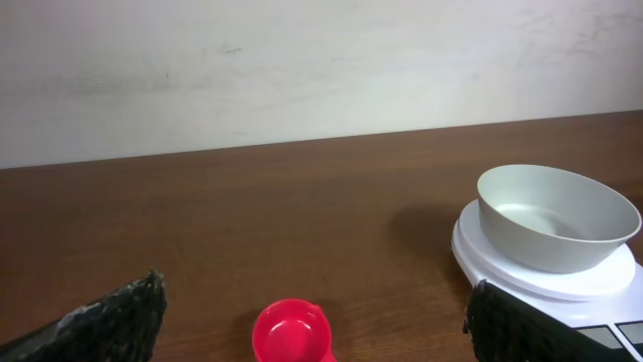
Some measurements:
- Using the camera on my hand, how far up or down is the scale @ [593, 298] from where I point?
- 126 millimeters down
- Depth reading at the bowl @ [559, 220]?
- roughly 321 millimeters
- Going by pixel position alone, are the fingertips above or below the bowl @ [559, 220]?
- below
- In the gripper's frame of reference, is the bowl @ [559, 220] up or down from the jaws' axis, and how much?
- 104 millimeters down
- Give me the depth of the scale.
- roughly 259 millimeters
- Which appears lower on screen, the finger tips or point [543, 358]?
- point [543, 358]
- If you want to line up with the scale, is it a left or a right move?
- right
